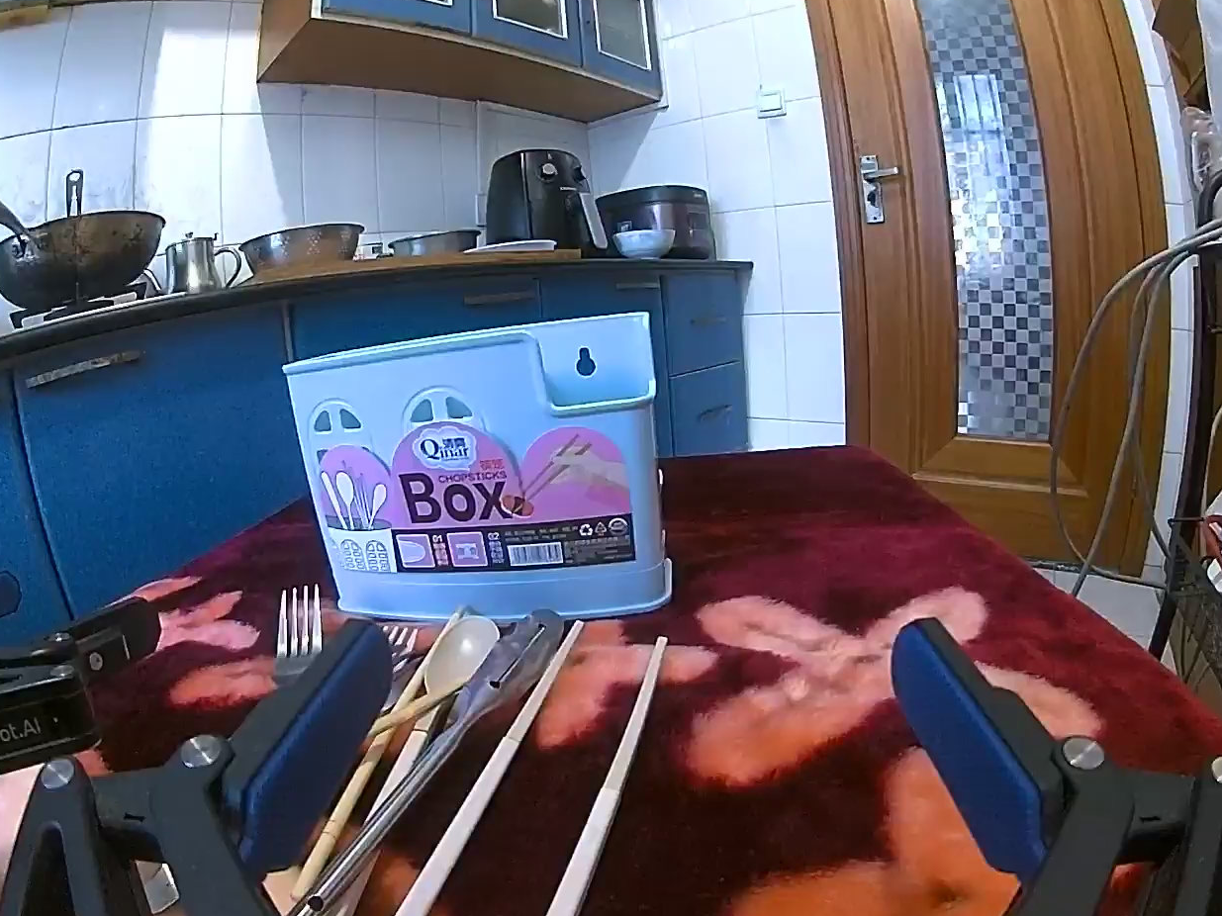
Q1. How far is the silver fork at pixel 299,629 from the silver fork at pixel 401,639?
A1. 6.6 cm

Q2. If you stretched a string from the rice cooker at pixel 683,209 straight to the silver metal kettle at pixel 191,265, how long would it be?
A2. 116.0 cm

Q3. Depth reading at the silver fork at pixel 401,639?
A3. 26.2 cm

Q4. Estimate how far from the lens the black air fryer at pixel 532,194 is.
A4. 126.1 cm

